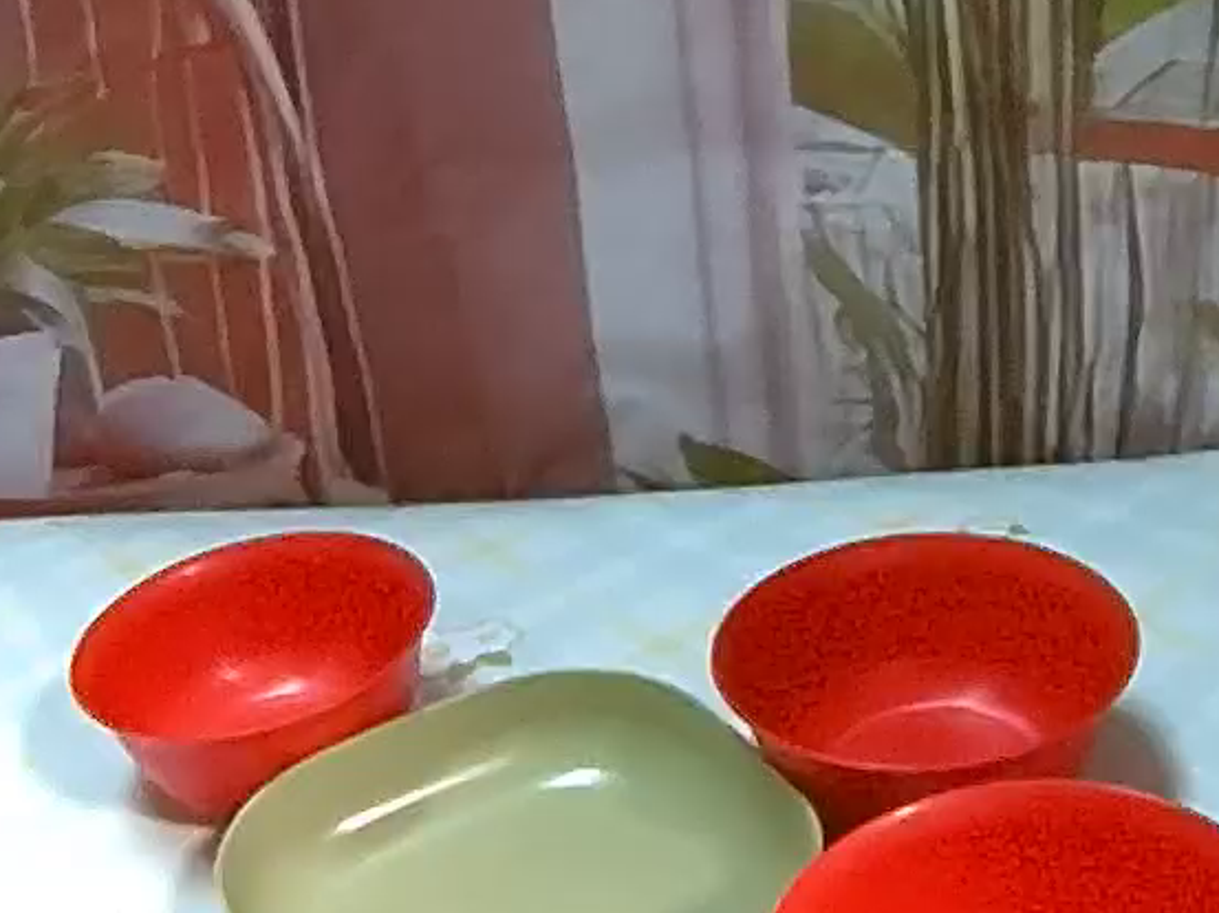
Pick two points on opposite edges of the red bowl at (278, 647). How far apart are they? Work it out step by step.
Actual size ≈ 11.3 cm
Edge pixels: (117, 736), (418, 560)
Size in pixels = √((418 − 117)² + (736 − 560)²) = 349 px
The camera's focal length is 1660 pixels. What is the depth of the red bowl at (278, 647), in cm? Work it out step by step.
Depth = focal length × actual size / size in pixels = 1660 × 11.3 / 349 = 53.7 cm
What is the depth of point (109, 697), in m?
0.490
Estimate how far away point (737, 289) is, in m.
0.696
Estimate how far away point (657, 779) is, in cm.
47.3
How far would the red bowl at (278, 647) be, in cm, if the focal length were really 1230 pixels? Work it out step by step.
Depth = focal length × actual size / size in pixels = 1230 × 11.3 / 349 = 39.8 cm
